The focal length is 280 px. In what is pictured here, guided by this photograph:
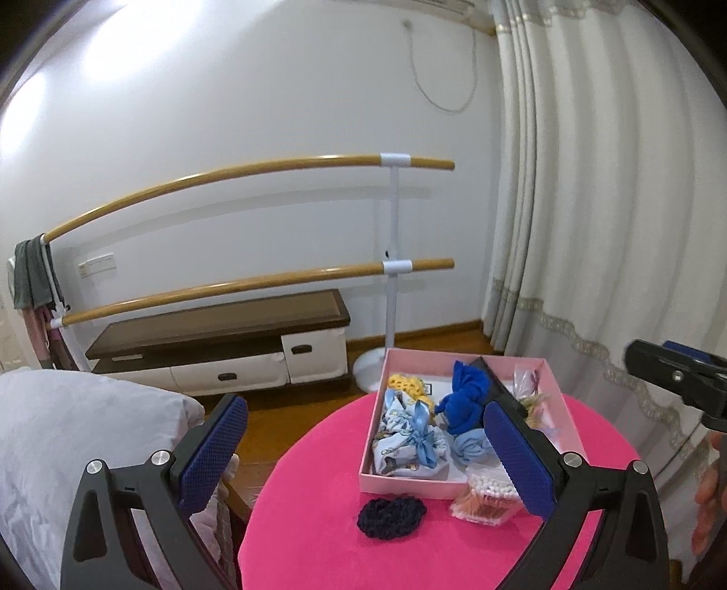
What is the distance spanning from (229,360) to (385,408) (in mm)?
1021

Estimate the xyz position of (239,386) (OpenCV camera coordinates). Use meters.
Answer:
(-0.601, 0.330, 1.255)

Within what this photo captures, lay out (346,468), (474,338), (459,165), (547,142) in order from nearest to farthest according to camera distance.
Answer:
1. (346,468)
2. (547,142)
3. (459,165)
4. (474,338)

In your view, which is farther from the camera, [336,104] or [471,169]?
[471,169]

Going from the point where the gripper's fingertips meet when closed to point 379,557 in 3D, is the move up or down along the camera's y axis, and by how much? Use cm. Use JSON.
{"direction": "down", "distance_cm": 21.6}

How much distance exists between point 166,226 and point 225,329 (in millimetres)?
645

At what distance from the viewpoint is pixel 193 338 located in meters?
1.100

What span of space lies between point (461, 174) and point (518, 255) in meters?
0.559

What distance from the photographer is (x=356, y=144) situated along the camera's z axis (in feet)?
3.929

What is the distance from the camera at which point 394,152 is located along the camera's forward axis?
1259mm

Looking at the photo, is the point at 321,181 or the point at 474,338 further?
the point at 474,338

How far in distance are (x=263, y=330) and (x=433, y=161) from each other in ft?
3.402

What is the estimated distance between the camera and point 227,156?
1.062 meters

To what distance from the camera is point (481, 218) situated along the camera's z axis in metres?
1.564

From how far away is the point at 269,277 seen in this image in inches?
43.65

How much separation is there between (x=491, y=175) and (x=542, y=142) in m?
0.499

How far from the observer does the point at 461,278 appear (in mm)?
1741

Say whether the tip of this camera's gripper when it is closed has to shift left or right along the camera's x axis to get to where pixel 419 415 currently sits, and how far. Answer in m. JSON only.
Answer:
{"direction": "right", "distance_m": 0.066}

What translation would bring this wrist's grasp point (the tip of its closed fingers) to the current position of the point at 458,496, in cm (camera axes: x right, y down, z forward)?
(10.7, 16.5, 12.8)

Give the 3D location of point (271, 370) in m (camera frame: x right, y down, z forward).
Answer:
(-0.430, 0.242, 1.261)

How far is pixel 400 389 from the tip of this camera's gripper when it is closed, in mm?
277

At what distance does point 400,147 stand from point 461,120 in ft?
1.417

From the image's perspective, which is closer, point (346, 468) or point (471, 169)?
point (346, 468)

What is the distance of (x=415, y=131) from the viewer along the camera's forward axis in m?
1.222

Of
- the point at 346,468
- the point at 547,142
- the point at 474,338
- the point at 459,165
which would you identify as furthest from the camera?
the point at 474,338

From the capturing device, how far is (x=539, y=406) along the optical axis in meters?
0.322

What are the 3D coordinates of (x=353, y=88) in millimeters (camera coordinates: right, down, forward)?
(-45, -1121, 1040)
